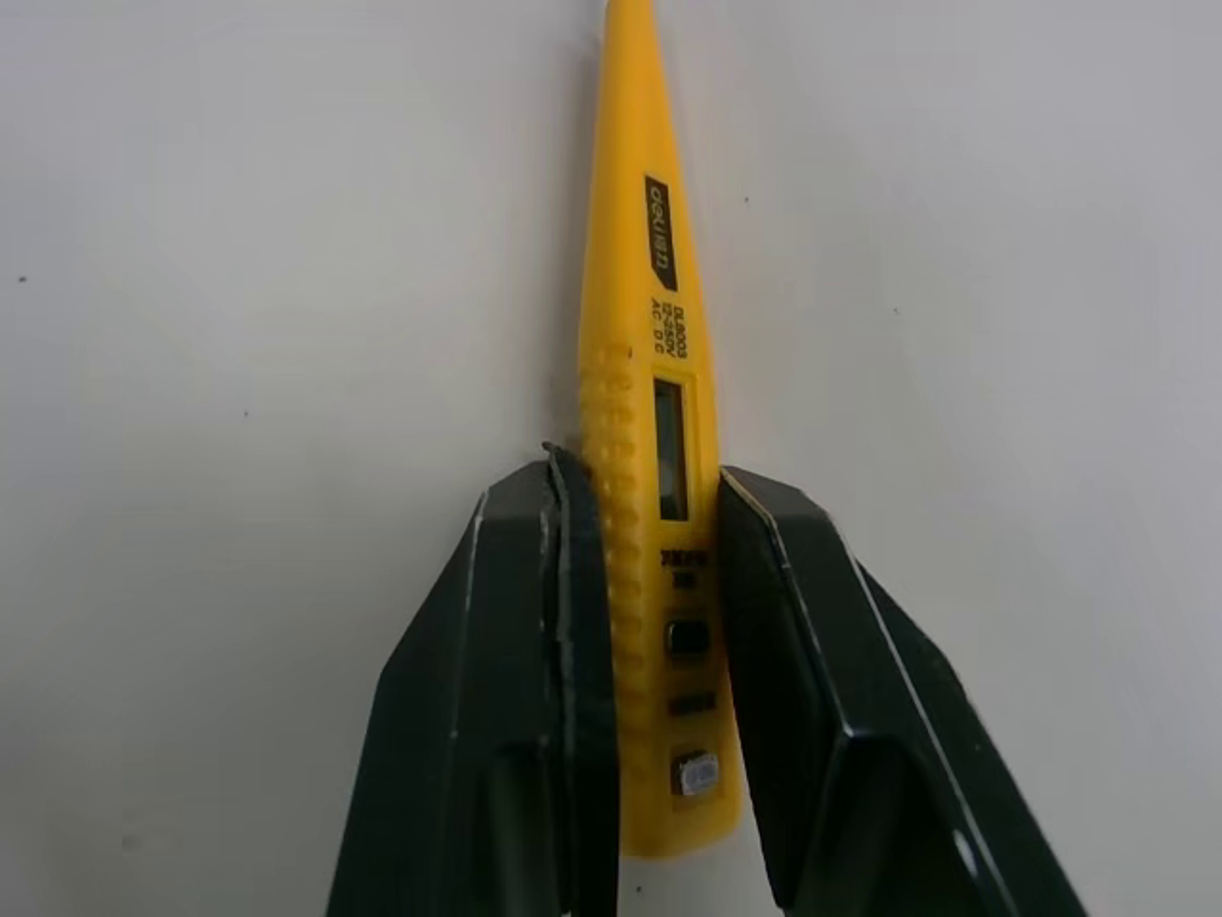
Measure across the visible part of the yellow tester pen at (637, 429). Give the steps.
Real size: about 1.7 cm
Opposite edges: (581, 433), (717, 424)
Size in pixels = sqrt((717 - 581)^2 + (433 - 424)^2) = 136 px
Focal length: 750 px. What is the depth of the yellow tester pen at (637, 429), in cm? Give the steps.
Depth = focal length * real size / size in pixels = 750 * 1.7 / 136 = 9.4 cm
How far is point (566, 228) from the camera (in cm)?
10.3
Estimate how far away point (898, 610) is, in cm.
6.6
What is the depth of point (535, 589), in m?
0.066
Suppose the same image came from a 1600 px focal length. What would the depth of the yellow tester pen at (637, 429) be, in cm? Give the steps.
Depth = focal length * real size / size in pixels = 1600 * 1.7 / 136 = 20.0 cm
